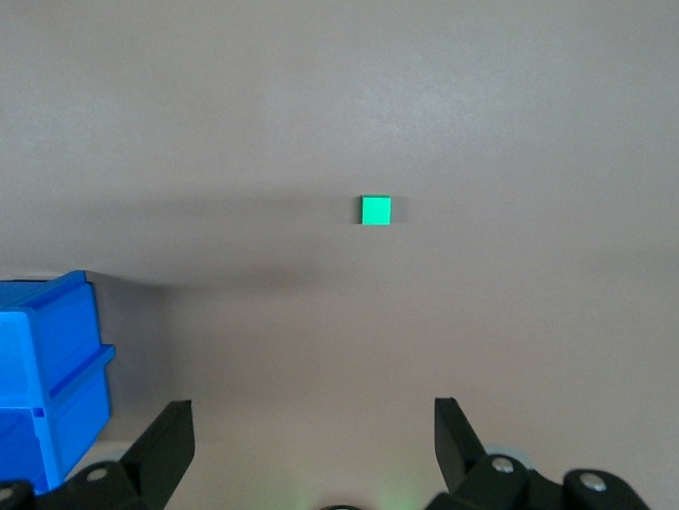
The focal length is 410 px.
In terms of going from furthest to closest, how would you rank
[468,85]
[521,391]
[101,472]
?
[521,391] → [468,85] → [101,472]

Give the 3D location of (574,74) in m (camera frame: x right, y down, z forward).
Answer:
(0.287, -0.224, 0.502)

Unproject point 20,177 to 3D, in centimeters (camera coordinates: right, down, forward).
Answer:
(-43.0, -10.5, 54.3)

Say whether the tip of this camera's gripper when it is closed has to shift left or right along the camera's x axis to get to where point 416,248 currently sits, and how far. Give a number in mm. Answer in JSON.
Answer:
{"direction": "right", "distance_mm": 112}

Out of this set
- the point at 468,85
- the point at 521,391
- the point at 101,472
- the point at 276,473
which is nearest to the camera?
the point at 101,472

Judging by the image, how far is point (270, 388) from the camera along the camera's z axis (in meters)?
0.623

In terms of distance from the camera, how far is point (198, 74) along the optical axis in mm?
507

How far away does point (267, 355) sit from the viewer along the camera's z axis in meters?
0.608

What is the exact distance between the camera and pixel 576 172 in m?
0.534

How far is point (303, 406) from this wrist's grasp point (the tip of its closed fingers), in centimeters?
49.9

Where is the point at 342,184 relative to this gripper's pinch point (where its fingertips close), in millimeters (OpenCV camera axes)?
(11, -155, 378)

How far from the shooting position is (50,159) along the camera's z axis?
53.6 cm

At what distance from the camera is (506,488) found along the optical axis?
9.5 cm

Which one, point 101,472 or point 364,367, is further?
point 364,367

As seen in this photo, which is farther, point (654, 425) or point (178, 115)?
point (654, 425)

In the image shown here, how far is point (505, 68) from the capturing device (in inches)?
19.72

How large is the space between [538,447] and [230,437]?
0.488 metres

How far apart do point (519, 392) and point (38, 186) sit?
2.441 feet

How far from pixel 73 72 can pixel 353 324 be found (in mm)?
488

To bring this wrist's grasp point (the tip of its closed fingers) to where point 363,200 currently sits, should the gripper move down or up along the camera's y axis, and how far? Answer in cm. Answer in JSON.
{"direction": "up", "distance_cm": 13.1}

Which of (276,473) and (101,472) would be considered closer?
(101,472)

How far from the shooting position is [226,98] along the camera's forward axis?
514 mm

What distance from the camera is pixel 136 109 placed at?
0.519 metres

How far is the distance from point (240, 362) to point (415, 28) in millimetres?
510

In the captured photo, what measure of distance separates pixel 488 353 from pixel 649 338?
0.235m

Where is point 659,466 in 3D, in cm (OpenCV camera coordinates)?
(50.7, 33.6, 65.2)

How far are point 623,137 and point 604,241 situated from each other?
137 millimetres
